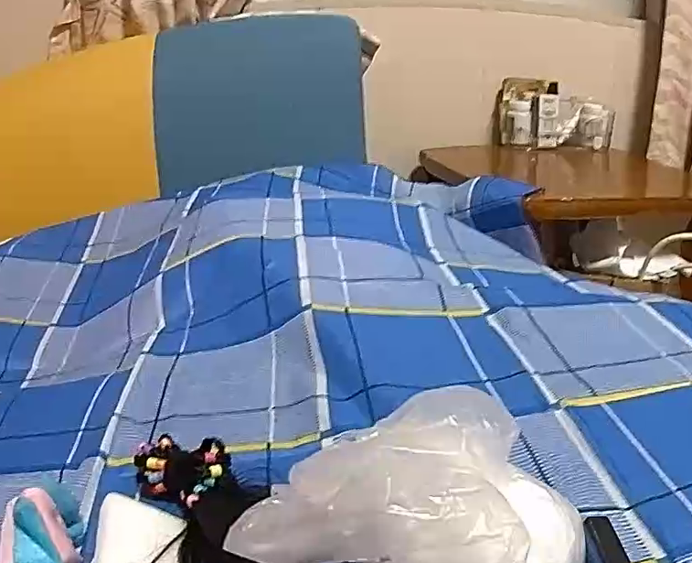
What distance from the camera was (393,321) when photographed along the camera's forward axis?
501mm

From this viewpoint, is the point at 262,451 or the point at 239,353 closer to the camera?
the point at 262,451

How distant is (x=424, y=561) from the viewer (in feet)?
0.285

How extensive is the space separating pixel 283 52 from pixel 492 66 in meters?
0.576

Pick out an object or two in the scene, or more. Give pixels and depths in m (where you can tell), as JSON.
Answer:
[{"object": "wooden table", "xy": [602, 189], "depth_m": 0.900}, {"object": "black-haired doll", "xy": [200, 519], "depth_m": 0.280}, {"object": "clear plastic bag", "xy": [438, 519]}]

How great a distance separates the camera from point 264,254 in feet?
1.941

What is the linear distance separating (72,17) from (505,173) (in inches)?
38.73

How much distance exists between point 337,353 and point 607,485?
0.237 meters

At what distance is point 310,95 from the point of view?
98.8 cm

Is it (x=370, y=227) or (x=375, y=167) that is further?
(x=375, y=167)

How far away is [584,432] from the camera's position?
1.165ft

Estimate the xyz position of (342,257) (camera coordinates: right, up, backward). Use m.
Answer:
(-0.004, 0.025, -0.586)

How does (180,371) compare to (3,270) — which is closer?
(180,371)

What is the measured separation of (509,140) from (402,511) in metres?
1.342

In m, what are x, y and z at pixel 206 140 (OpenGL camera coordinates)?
(-0.252, 0.252, -0.958)

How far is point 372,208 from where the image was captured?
2.464 ft

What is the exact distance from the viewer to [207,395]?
445 millimetres

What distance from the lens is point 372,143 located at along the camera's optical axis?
132.2 centimetres
